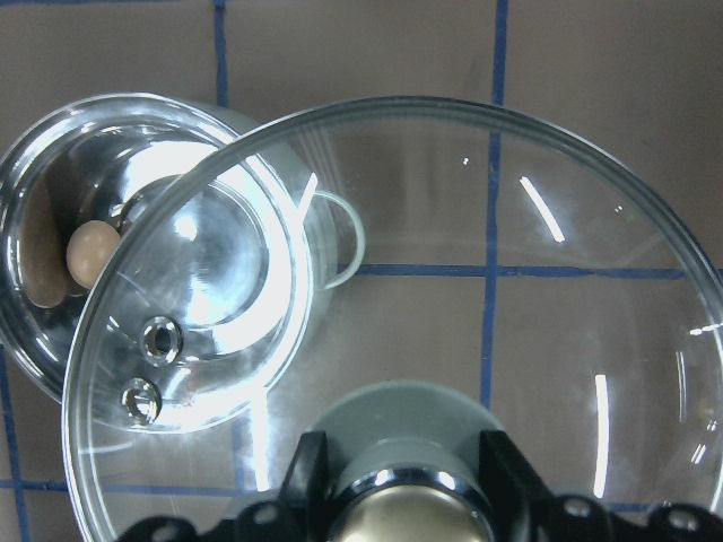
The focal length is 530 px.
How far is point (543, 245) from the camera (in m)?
0.48
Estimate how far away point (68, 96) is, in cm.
47.8
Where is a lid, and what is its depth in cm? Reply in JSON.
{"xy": [528, 281], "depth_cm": 48.4}
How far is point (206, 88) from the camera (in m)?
0.47
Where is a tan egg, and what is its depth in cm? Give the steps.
Pixel: (94, 242)
Edges: (72, 277), (105, 223)
Span in the image = √((105 − 72)² + (277 − 223)²) = 63 px
Actual span ≈ 5.1 cm
Distance = focal length × actual span / span in the image = 530 × 5.1 / 63 = 42.9 cm
